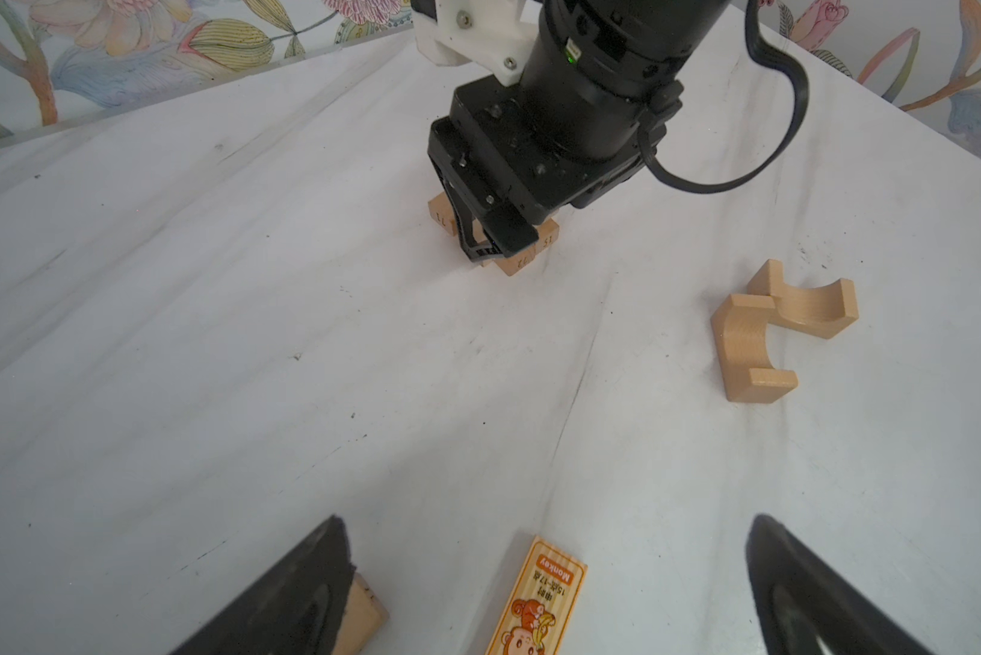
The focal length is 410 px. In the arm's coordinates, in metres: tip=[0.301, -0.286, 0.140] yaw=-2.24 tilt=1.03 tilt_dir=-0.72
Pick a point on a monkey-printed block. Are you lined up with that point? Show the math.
Monkey-printed block: pixel (533, 622)
Spot straight below the gripper: (524, 565)
Error right in the picture ≈ 0.005 m
Error up in the picture ≈ -0.020 m
Picture right, in the arm's axes = (cos(yaw), sin(yaw)) = (cos(-2.24), sin(-2.24)) = (-0.620, -0.784)
Picture up, in the arm's axes = (-sin(yaw), cos(yaw)) = (0.784, -0.620)
Move = error right × picture right + error up × picture up = 0.005 × (-0.620, -0.784) + (-0.020) × (0.784, -0.620) = (-0.019, 0.008) m
Goal = tip + move = (0.301, -0.286) + (-0.019, 0.008) = (0.282, -0.278) m
Distance to move = √((-0.019)² + 0.008²) = 0.021 m
Lined up (within 0.02 m)? 0.021 ≥ 0.02, so no
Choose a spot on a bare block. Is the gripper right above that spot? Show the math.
Bare block: pixel (818, 311)
Spot straight below the gripper: (524, 565)
Error right in the picture ≈ 0.201 m
Error up in the picture ≈ 0.141 m
Picture right, in the arm's axes = (cos(yaw), sin(yaw)) = (cos(-2.24), sin(-2.24)) = (-0.620, -0.784)
Picture up, in the arm's axes = (-sin(yaw), cos(yaw)) = (0.784, -0.620)
Move = error right × picture right + error up × picture up = 0.201 × (-0.620, -0.784) + 0.141 × (0.784, -0.620) = (-0.014, -0.245) m
Goal = tip + move = (0.301, -0.286) + (-0.014, -0.245) = (0.287, -0.531) m
Distance to move = √((-0.014)² + (-0.245)²) = 0.245 m
Lined up (within 0.02 m)? 0.245 ≥ 0.02, so no
